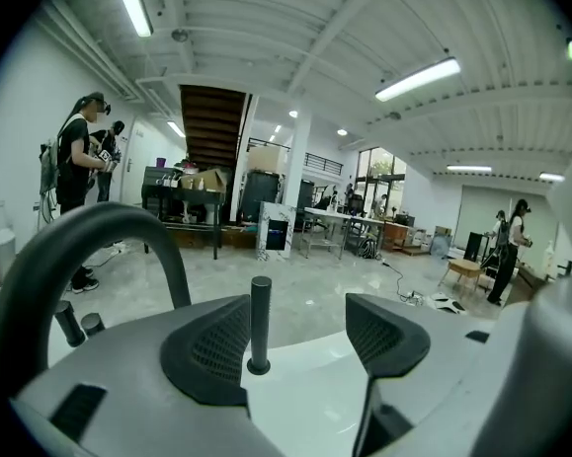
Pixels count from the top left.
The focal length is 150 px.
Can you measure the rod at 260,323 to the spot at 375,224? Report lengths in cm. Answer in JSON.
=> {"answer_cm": 330.1}
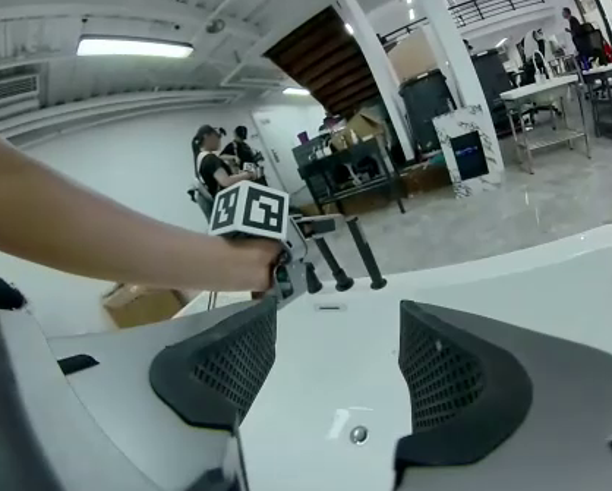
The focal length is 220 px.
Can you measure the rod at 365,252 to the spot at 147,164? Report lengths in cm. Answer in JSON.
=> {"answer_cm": 319.0}
